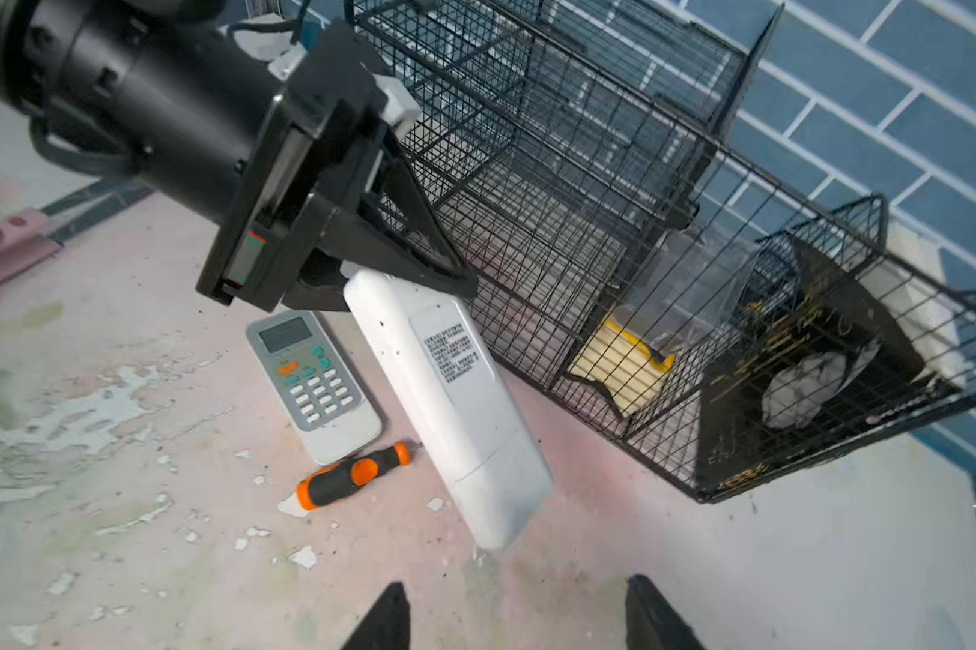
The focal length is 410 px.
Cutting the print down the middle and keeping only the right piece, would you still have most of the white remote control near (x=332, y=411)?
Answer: No.
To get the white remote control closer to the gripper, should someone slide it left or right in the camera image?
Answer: Right.
